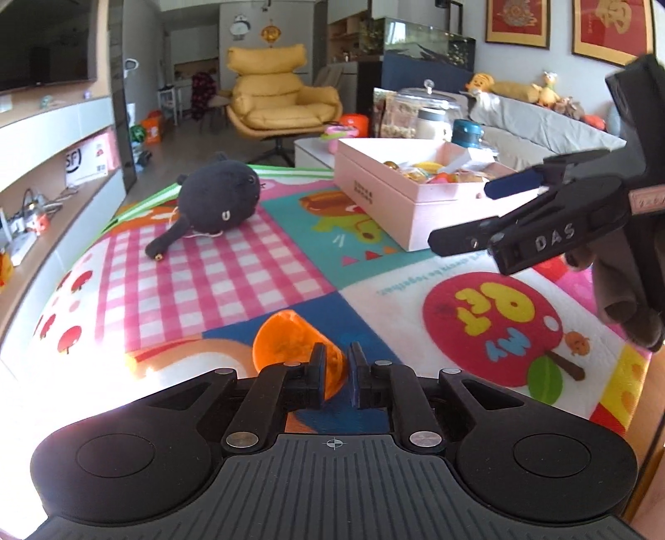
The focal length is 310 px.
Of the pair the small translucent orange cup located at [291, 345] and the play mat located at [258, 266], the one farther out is the play mat.
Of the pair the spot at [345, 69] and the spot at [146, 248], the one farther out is the spot at [345, 69].
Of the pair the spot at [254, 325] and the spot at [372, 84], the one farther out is the spot at [372, 84].
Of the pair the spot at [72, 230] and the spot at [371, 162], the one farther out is the spot at [72, 230].
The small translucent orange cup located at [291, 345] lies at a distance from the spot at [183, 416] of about 8.0 cm.
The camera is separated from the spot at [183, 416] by 6.5 cm.
